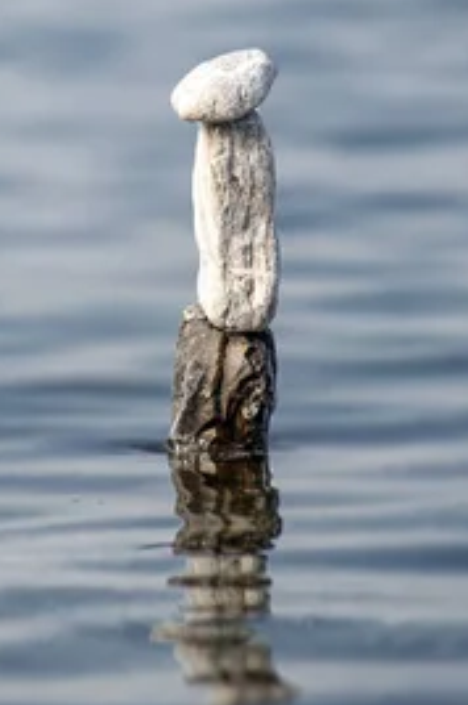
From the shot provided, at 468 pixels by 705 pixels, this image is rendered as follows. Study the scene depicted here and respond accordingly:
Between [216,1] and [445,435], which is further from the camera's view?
[216,1]

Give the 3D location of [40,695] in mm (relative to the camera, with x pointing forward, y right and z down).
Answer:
(10986, -711, 1263)

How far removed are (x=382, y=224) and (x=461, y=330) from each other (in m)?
3.82

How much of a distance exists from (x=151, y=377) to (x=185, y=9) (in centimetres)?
1962

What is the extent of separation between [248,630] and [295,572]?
35.8 inches

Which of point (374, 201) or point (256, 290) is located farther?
point (374, 201)

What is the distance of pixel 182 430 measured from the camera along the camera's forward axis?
14265 mm

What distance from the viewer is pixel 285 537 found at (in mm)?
13183

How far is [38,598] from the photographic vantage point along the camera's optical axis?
12.2m

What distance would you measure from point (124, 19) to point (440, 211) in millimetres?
14049

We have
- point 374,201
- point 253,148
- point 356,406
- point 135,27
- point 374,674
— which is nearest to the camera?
point 374,674

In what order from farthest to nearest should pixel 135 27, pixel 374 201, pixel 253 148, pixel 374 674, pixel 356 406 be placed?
pixel 135 27 > pixel 374 201 > pixel 356 406 > pixel 253 148 > pixel 374 674

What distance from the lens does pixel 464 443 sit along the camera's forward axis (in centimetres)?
1491

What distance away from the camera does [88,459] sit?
14779mm

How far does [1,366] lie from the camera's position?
55.3 feet

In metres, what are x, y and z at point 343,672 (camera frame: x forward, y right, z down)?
(11.22, 0.41, 1.20)

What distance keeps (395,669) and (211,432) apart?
314cm

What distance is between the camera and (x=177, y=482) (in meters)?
14.1

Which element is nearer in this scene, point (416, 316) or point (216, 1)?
point (416, 316)

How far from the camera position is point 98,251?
814 inches

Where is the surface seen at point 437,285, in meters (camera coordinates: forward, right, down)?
(18.96, 1.29, -0.43)

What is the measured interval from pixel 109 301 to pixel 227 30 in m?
15.2

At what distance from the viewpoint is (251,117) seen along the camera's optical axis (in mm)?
13365
